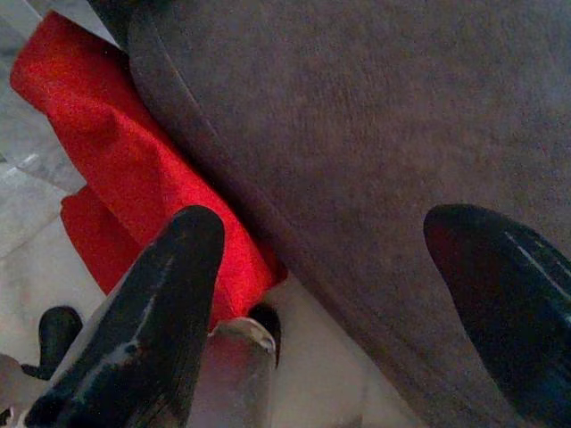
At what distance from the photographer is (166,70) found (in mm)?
247

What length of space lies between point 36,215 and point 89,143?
0.441 m

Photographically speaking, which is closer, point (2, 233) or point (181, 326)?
point (181, 326)

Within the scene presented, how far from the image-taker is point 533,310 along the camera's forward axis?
0.063m

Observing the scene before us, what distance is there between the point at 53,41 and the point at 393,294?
375mm

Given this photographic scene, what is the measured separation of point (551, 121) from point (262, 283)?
223 mm

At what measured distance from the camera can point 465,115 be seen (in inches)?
8.09

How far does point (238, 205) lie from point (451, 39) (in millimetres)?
175

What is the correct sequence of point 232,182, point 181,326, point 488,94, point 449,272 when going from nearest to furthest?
point 181,326
point 449,272
point 488,94
point 232,182

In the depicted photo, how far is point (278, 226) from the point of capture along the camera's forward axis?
247 millimetres

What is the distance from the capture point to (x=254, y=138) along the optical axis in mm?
229

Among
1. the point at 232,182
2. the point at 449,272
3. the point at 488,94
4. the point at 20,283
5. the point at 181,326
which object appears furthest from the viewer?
the point at 20,283

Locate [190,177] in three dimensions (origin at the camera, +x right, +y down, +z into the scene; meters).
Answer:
(-0.076, -0.025, 0.285)

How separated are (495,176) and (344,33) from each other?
12.1cm

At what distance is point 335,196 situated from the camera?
0.712ft

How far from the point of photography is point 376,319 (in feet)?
0.763

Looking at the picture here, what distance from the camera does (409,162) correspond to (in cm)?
20.6

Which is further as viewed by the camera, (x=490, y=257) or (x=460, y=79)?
(x=460, y=79)

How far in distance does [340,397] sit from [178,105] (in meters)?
0.537

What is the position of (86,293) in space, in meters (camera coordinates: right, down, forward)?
(-0.341, 0.143, 0.614)

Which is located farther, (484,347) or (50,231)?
(50,231)

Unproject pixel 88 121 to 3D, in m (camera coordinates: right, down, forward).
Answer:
(-0.160, -0.071, 0.291)

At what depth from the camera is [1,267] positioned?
0.618 m
